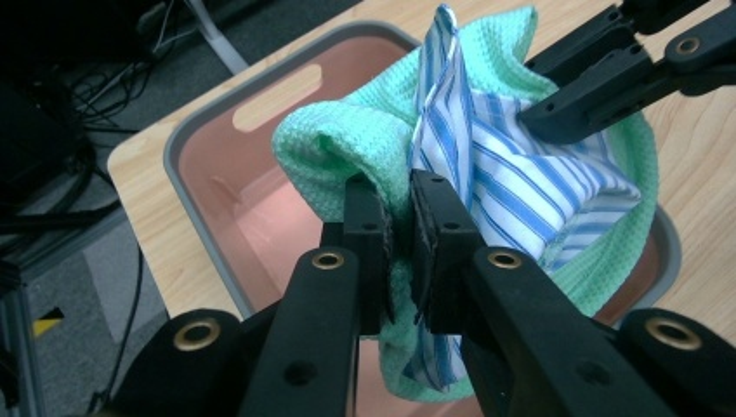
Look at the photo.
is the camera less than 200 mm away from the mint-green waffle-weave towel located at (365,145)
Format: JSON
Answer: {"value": true}
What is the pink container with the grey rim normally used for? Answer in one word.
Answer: Storage
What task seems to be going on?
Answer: Robot grippers are handling cloths over a plastic bin, either putting them in or taking them out.
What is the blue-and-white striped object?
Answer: A piece of cloth
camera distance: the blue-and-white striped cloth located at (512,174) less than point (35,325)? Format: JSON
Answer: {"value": true}
